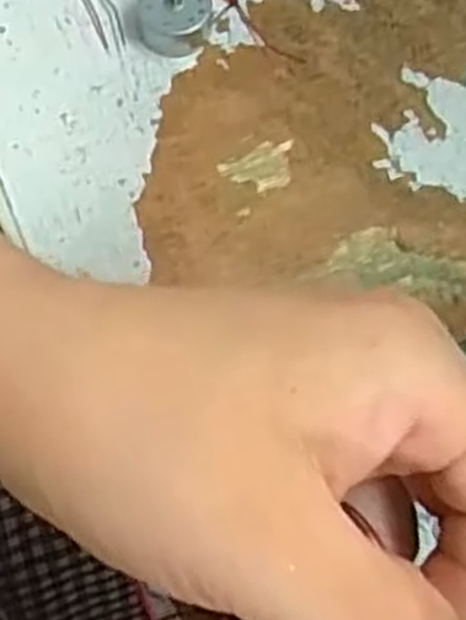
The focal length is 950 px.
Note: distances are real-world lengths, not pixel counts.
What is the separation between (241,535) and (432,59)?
0.196m

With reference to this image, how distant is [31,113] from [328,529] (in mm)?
177

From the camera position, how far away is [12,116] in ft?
0.949

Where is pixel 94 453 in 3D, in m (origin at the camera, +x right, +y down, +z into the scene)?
(-0.024, 0.024, 0.164)

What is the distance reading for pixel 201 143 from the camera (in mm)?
292

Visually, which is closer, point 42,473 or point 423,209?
point 42,473

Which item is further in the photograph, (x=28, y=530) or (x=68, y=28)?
(x=28, y=530)

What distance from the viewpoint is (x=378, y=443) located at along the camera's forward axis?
17.5 cm

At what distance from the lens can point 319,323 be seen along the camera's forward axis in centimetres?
17.3

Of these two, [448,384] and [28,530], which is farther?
[28,530]

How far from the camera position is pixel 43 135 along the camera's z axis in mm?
288

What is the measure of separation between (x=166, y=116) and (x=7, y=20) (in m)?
0.062

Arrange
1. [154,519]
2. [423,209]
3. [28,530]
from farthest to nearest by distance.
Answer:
[28,530], [423,209], [154,519]

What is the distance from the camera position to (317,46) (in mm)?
304

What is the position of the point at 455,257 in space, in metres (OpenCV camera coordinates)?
(0.066, -0.016, 0.286)

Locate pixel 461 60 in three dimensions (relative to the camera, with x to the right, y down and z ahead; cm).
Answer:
(7.4, -8.1, 30.5)

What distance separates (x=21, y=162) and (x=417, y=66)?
13.0cm

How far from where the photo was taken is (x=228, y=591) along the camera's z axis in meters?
0.166

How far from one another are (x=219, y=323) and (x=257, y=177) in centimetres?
12.5

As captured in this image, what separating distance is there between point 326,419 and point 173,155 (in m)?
0.141

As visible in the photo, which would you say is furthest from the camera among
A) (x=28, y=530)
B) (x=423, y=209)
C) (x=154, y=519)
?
(x=28, y=530)

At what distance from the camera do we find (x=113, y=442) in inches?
6.43

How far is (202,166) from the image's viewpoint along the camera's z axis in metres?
0.289
